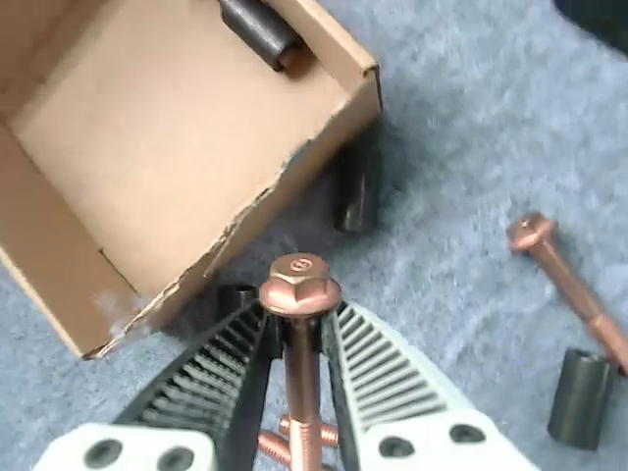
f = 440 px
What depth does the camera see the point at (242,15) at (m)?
0.187 metres
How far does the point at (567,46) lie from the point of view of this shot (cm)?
17.9 centimetres
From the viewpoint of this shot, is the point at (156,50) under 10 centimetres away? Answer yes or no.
no
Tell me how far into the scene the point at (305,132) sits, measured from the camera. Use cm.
20.1 centimetres
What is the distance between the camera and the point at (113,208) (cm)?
22.2 centimetres
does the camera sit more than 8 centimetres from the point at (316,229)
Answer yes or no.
yes
